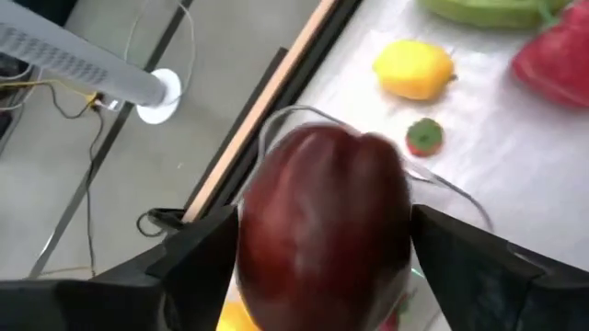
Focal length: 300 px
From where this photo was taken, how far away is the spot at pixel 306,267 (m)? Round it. Roughly 0.08m from the viewpoint.
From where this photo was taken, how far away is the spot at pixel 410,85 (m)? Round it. Roughly 0.27m from the viewpoint.
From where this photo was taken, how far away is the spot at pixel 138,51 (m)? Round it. Roughly 1.72m from the viewpoint.
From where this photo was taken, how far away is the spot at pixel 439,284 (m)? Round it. Roughly 0.09m from the viewpoint.
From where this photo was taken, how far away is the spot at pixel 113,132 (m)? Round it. Roughly 1.76m from the viewpoint.
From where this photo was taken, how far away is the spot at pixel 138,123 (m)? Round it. Roughly 1.67m from the viewpoint.
